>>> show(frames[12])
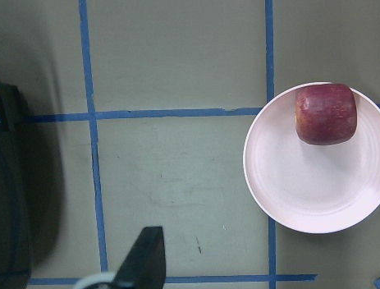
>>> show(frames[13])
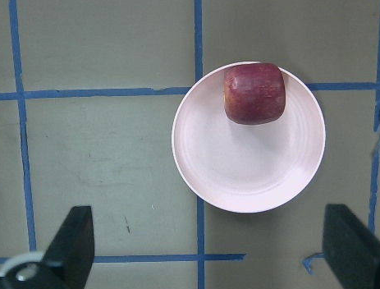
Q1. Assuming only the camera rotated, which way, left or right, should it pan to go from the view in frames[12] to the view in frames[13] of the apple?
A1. right

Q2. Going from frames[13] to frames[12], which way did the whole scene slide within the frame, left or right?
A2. right

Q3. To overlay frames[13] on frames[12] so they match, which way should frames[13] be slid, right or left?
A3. right

